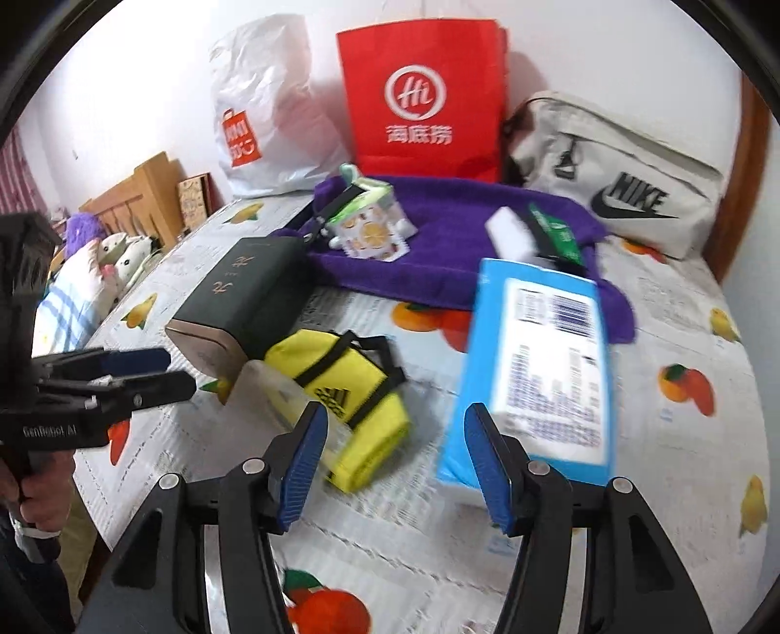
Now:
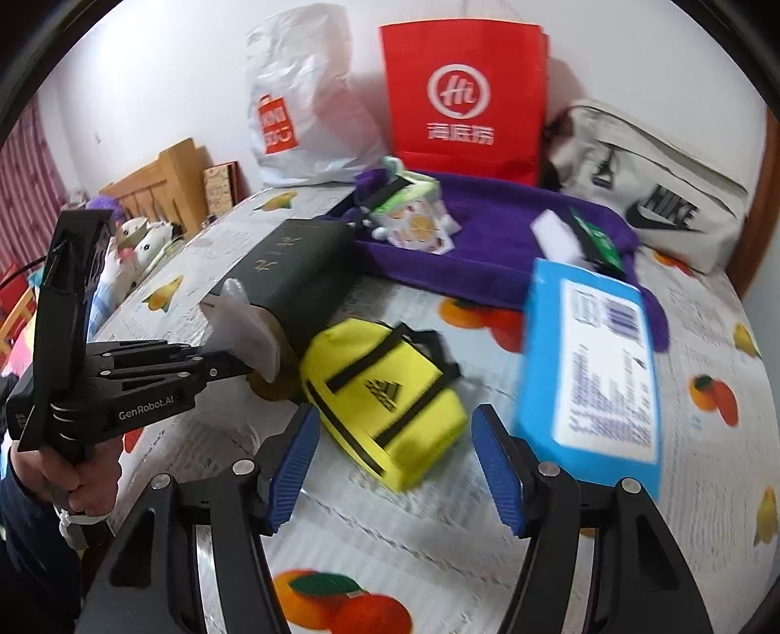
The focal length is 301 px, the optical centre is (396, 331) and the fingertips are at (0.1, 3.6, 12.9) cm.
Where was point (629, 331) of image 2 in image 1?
[579, 327]
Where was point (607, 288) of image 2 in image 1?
[558, 284]
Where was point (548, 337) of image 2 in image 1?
[487, 339]
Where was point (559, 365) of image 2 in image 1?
[496, 368]
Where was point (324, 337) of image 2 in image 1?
[277, 349]
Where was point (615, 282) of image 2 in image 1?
[568, 277]
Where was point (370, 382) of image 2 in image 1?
[320, 390]
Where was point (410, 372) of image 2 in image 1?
[358, 378]
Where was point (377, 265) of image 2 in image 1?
[330, 276]
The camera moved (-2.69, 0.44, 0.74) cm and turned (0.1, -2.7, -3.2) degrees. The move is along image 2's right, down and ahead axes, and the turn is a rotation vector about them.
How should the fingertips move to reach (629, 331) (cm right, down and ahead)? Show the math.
Same point in image 1: (579, 327)
Lens distortion: too large to triangulate
Estimated depth ≈ 14.5 cm
Right of the camera ≈ 14.4 cm
Down from the camera ≈ 0.0 cm
Offset = (right, down, depth) − fingertips = (14.4, 0.0, 14.5) − (0.1, 3.6, 12.9) = (14.3, -3.6, 1.6) cm
Would closing now pinch that exact spot? no
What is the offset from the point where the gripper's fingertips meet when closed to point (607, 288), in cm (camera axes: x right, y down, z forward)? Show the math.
Same point in image 1: (558, 284)
Lens distortion: too large to triangulate
Estimated depth ≈ 16.9 cm
Right of the camera ≈ 14.6 cm
Down from the camera ≈ -3.0 cm
Offset = (right, down, depth) − fingertips = (14.6, -3.0, 16.9) − (0.1, 3.6, 12.9) = (14.5, -6.6, 4.0) cm
Would closing now pinch that exact spot? no
